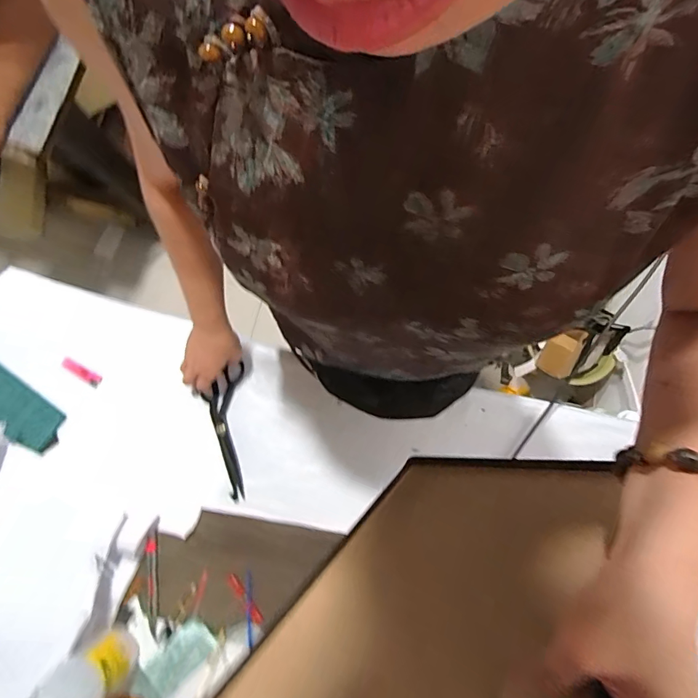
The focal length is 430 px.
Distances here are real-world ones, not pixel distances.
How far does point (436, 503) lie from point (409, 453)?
255mm

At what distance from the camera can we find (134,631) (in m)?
0.68

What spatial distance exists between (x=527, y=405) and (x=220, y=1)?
0.69 metres

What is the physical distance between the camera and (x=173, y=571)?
68.4cm

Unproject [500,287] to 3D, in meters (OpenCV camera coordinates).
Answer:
(0.087, -0.035, 0.244)

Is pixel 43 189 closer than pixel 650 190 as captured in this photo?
No

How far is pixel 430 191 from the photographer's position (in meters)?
0.20

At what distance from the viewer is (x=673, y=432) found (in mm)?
272

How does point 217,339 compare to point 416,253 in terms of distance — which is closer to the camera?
point 416,253

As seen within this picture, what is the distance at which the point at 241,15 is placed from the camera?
17.3cm

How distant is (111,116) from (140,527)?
1.09 meters

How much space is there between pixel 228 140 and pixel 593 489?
0.39 metres

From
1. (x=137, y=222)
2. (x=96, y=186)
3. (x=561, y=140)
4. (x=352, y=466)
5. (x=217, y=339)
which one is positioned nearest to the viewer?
(x=561, y=140)

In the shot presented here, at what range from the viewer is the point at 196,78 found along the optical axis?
200mm

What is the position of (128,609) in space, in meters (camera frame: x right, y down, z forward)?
(-0.352, 0.416, 0.679)

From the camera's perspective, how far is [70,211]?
148.2cm

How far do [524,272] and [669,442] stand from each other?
0.489 feet

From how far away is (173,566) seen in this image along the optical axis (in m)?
0.68

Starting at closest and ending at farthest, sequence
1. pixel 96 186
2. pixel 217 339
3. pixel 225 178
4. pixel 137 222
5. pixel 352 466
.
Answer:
pixel 225 178
pixel 217 339
pixel 352 466
pixel 96 186
pixel 137 222

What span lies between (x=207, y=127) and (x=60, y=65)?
870mm

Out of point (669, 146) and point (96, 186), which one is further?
point (96, 186)

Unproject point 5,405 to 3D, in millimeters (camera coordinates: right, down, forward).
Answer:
(-593, 98, 735)

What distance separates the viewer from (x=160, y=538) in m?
0.69
